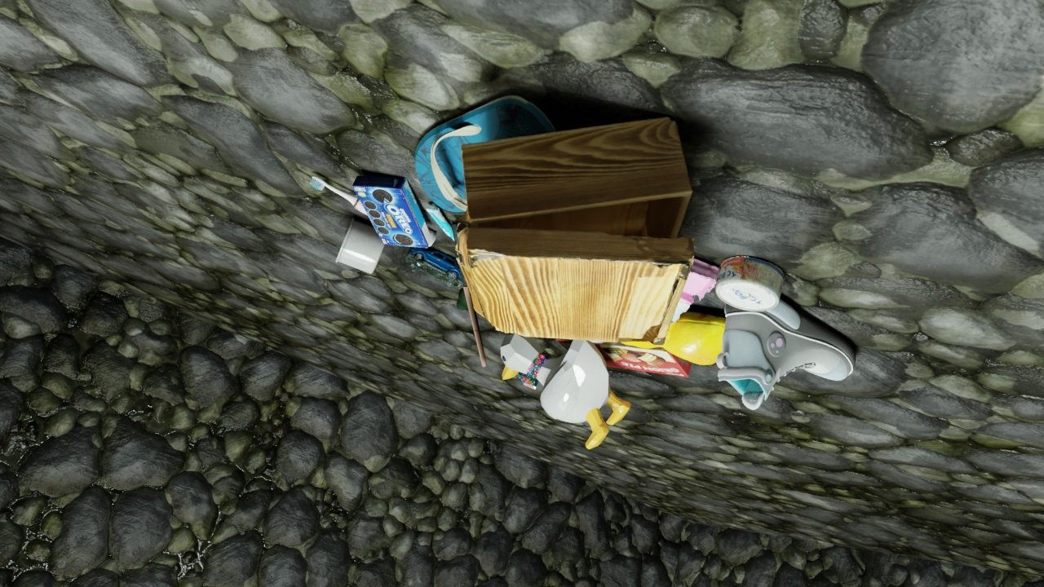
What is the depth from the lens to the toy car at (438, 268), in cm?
135.7
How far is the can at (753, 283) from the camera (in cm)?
102.4
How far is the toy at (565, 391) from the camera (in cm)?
139.4
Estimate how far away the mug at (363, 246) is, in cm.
134.6
